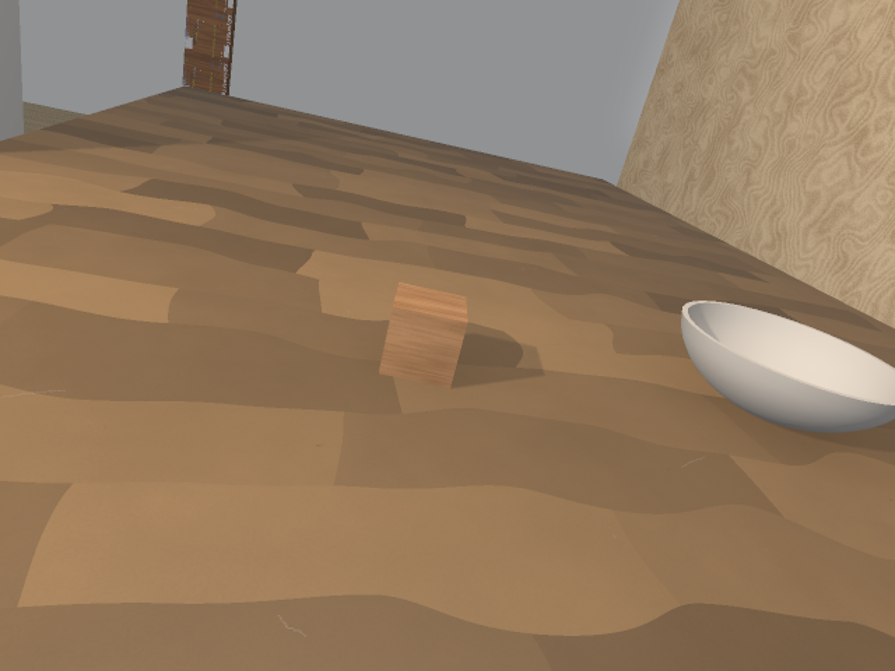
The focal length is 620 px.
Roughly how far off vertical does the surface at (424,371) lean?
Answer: 0°
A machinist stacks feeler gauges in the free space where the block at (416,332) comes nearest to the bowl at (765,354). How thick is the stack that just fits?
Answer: 115 mm
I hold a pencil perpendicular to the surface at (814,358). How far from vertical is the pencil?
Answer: 57°
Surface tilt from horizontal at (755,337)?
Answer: 57°
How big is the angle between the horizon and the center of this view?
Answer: 23°
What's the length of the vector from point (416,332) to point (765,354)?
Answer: 224 mm
